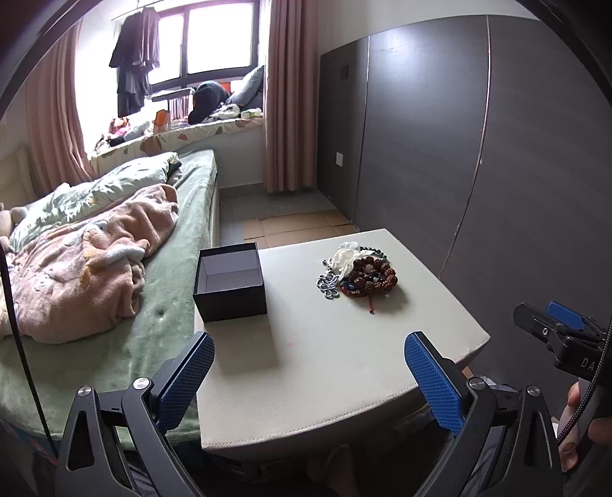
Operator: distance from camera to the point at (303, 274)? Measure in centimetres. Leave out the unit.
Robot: 43.2
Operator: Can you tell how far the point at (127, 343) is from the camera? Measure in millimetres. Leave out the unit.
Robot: 280
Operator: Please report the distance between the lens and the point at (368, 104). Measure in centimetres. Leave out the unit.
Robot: 100.0
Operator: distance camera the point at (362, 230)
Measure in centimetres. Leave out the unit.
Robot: 138.4
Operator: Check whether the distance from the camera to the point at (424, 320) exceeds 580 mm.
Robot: no
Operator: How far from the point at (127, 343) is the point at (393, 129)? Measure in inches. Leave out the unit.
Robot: 46.4
